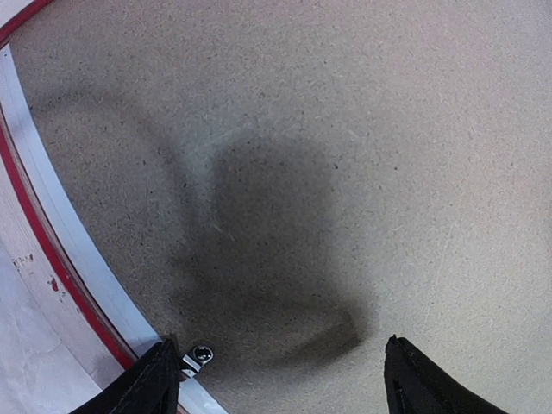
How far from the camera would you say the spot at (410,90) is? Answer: About 10 cm.
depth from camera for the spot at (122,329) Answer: About 9 cm.
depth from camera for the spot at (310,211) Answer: About 10 cm.
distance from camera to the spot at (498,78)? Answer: About 11 cm.
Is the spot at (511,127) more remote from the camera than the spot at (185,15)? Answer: Yes.
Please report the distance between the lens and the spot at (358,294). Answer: About 11 cm.
